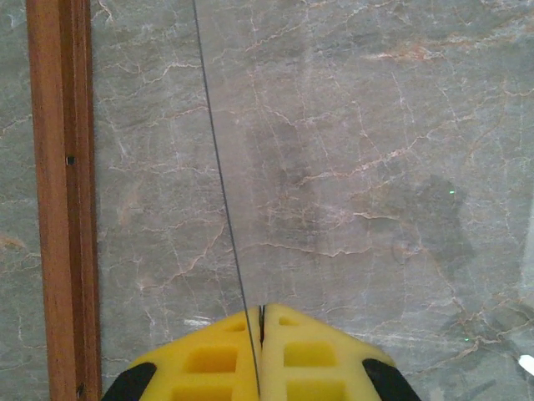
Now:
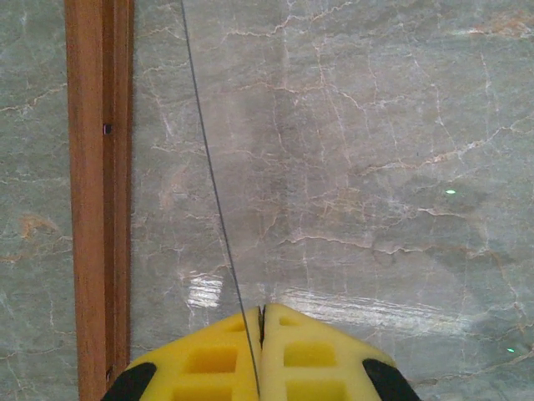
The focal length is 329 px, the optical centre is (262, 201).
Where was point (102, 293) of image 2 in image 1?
[65, 304]
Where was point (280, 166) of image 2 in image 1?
[225, 180]
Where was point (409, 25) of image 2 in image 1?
[327, 52]
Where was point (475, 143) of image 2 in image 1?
[397, 151]
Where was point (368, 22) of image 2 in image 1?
[292, 51]
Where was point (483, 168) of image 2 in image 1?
[408, 173]
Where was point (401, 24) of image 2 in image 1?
[321, 52]
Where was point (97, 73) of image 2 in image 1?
[55, 104]
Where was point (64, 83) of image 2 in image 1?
[29, 115]
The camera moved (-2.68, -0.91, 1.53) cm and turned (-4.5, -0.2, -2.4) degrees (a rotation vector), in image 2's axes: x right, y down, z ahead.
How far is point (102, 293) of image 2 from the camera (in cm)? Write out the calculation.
Same point in image 1: (65, 304)
Lens distortion: small
With the camera's turn undone = (65, 304) rotated by (4.5, 0.2, 2.4) degrees = (67, 268)
Disparity in x = 67 - 102 = -35 px
Pixels from centre = 67 - 262 = -195 px
Depth = (focal length · move right - pixels from centre · move ahead) / disparity = (329 · (-2.68) - (-195) · 1.53) / (-35) = (-881.72 - (-298.35)) / (-35) = -583.37 / (-35) = 16.7 cm
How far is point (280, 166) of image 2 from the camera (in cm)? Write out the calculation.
Same point in image 1: (225, 180)
Lens distortion: small
With the camera's turn undone = (225, 180) rotated by (4.5, 0.2, 2.4) degrees = (227, 152)
Disparity in x = 227 - 280 = -53 px
Pixels from centre = 227 - 262 = -35 px
Depth = (focal length · move right - pixels from centre · move ahead) / disparity = (329 · (-2.68) - (-35) · 1.53) / (-53) = (-881.72 - (-53.55)) / (-53) = -828.17 / (-53) = 15.6 cm
